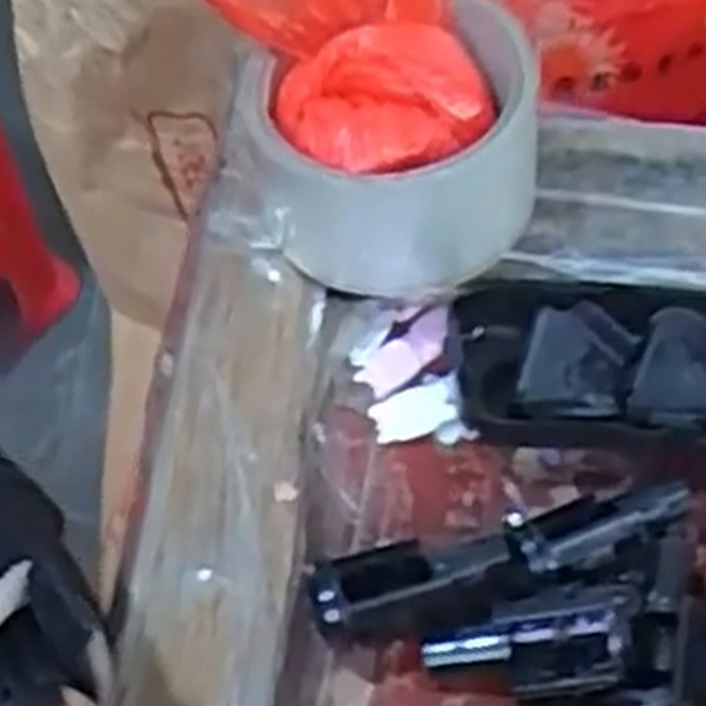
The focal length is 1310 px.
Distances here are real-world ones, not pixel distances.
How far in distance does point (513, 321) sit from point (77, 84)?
57.8 cm

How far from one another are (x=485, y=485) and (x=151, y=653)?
110 mm

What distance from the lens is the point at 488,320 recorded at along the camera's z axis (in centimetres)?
40.1

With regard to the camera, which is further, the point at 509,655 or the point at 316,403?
the point at 316,403

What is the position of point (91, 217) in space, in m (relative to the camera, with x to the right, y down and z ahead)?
(-0.203, -0.105, 1.018)

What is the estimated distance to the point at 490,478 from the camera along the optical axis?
38.6cm

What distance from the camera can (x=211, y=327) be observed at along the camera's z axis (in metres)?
0.398

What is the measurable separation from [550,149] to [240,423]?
14.3cm

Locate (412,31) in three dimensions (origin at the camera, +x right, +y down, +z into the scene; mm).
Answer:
(17, -93, 375)

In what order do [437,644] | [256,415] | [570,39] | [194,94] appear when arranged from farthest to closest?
[194,94] > [570,39] > [256,415] > [437,644]

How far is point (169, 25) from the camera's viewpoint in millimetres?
783

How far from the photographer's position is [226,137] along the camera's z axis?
0.426 metres

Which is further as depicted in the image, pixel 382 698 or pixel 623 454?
pixel 623 454

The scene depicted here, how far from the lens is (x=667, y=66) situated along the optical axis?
72.7 centimetres

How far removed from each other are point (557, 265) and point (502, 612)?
0.116 metres

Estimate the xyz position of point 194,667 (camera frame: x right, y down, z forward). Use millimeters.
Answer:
(-40, 79, 331)

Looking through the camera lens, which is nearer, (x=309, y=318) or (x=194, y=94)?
(x=309, y=318)

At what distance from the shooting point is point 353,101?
37.4 cm

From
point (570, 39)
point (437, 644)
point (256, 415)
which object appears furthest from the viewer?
point (570, 39)

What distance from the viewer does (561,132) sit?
43.4cm

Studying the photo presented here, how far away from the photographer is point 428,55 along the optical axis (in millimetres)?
370

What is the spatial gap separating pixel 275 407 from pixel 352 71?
9.9 cm
